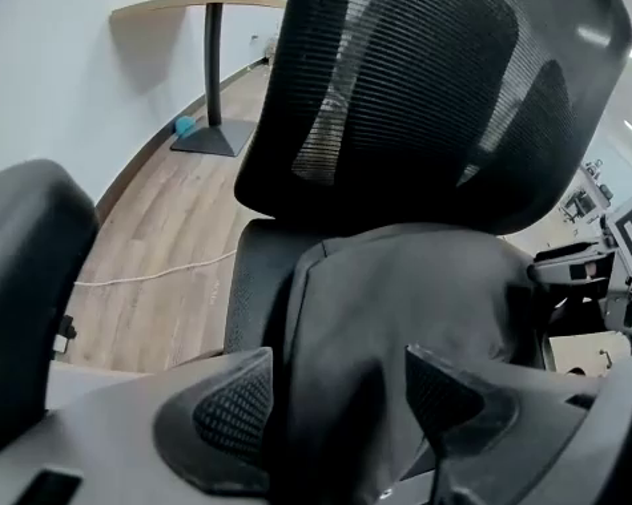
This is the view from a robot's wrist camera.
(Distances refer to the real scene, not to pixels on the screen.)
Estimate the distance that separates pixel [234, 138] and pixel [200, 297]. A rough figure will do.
I get 85 centimeters.
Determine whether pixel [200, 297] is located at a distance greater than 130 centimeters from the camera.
No.
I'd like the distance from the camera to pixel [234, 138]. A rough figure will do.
Its depth is about 99 centimeters.
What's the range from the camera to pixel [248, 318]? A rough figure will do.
It's roughly 18 centimeters from the lens.
